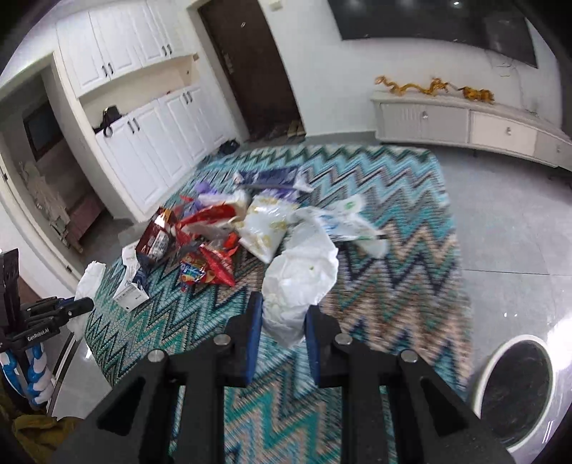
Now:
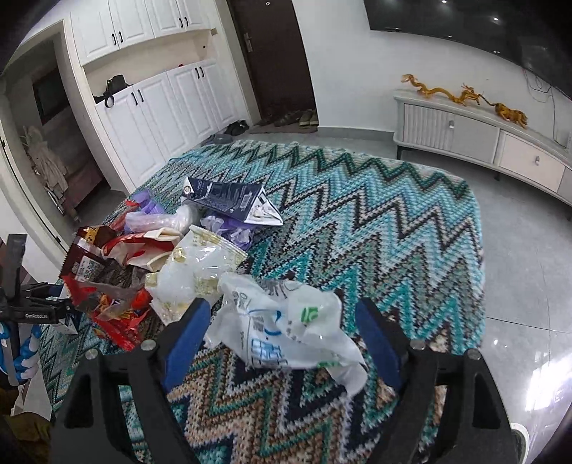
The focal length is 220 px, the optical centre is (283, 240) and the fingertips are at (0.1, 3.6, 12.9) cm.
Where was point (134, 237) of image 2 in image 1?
[214, 207]
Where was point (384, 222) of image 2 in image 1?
[376, 180]
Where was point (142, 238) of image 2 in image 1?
[221, 206]
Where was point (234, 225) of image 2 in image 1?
[285, 191]
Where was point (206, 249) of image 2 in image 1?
[270, 206]
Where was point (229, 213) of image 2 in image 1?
[280, 186]
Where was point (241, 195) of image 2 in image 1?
[286, 174]
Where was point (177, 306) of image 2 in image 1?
[260, 237]
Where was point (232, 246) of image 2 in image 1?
[288, 202]
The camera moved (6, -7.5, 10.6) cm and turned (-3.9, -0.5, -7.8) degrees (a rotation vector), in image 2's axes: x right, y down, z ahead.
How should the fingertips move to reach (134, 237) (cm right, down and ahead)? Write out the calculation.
Same point in image 1: (214, 207)
Lens distortion: too large to triangulate
Depth: about 18.6 cm
Right of the camera: about -15.0 cm
Down from the camera: about -0.3 cm
From the fingertips = (right, down, depth) - fingertips = (-15.0, -0.3, 18.6) - (0.1, 3.6, 12.9) = (-15.1, -3.9, 5.7) cm
Between the fingers? no
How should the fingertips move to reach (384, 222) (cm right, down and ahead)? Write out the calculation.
Same point in image 1: (376, 180)
Lens distortion: too large to triangulate
Depth: about 19.4 cm
Right of the camera: about 9.7 cm
Down from the camera: about -1.7 cm
From the fingertips = (right, down, depth) - fingertips = (9.7, -1.7, 19.4) - (0.1, 3.6, 12.9) = (9.6, -5.3, 6.5) cm
Between the fingers? no
